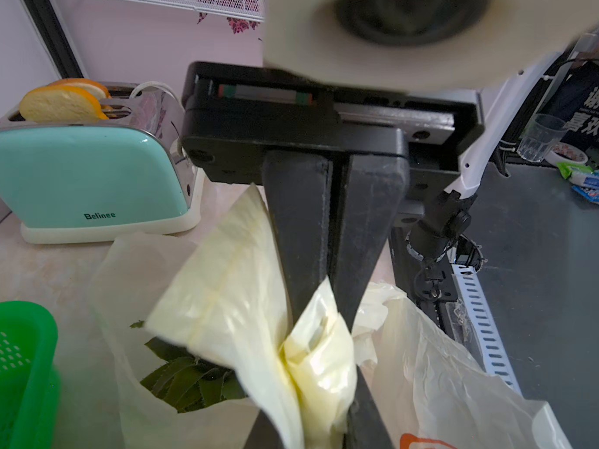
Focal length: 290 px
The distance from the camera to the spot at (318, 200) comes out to 8.4 cm.
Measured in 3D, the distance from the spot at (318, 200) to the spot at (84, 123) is 46.4 cm.
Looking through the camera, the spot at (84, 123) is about 41.5 cm away.
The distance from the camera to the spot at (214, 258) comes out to 7.6 cm.
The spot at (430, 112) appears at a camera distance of 9.4 cm.
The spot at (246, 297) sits 7.2 cm from the camera.
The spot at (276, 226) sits 8.5 cm from the camera.
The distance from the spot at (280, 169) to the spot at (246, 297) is 3.4 cm.
